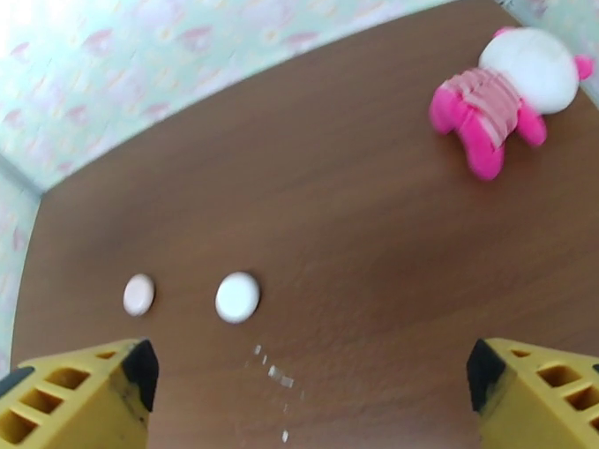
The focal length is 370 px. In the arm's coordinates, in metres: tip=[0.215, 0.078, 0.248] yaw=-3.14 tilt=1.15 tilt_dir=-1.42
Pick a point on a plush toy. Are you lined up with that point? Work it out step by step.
Plush toy: at (527, 77)
Spot straight below the gripper: (414, 399)
Gap right in the picture ≈ 0.175 m
Gap up in the picture ≈ 0.275 m
Picture right, in the arm's axes = (cos(yaw), sin(yaw)) = (cos(-3.14), sin(-3.14)) = (-1.000, -0.002)
Picture up, in the arm's axes = (-sin(yaw), cos(yaw)) = (0.002, -1.000)
Move = gap right × picture right + gap up × picture up = 0.175 × (-1.000, -0.002) + 0.275 × (0.002, -1.000) = (-0.174, -0.275) m
Target = tip + move = (0.215, 0.078) + (-0.174, -0.275) = (0.041, -0.197) m
Distance to move = √((-0.174)² + (-0.275)²) = 0.325 m
Lined up (within 0.02 m)? 0.325 ≥ 0.02, so no
